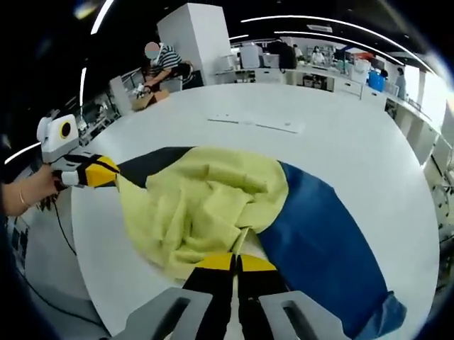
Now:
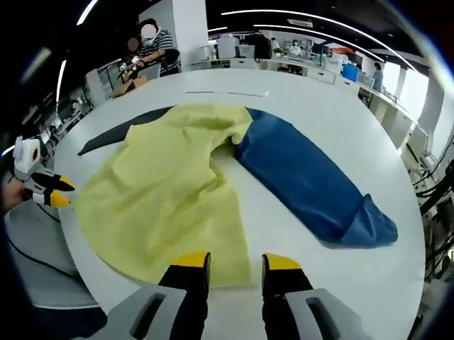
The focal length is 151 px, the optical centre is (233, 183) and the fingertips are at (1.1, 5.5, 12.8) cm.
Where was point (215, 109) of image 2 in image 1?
[243, 160]
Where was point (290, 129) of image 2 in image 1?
[330, 200]
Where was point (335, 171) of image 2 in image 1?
[367, 258]
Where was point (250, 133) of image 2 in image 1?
[284, 215]
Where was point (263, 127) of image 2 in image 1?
[301, 202]
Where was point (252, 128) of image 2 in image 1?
[288, 206]
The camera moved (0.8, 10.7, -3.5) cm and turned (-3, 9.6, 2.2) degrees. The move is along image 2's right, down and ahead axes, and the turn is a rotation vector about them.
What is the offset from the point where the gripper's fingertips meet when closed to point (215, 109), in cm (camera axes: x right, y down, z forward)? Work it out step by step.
Same point in image 1: (243, 160)
Lens distortion: too large to triangulate
Depth by eye ≈ 27.4 cm
Right of the camera ≈ -3.6 cm
Down from the camera ≈ -14.8 cm
From the fingertips = (right, down, depth) - fingertips = (-3.6, -14.8, 27.4) - (1.1, 5.5, 12.8) = (-4.7, -20.3, 14.6) cm
Is that point where the fingertips would close? no
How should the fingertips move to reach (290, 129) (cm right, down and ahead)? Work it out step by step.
Same point in image 1: (330, 200)
Lens distortion: too large to triangulate
Depth by eye ≈ 24.7 cm
Right of the camera ≈ 10.4 cm
Down from the camera ≈ -9.6 cm
From the fingertips = (right, down, depth) - fingertips = (10.4, -9.6, 24.7) - (1.1, 5.5, 12.8) = (9.3, -15.1, 11.9) cm
Is that point where the fingertips would close? no
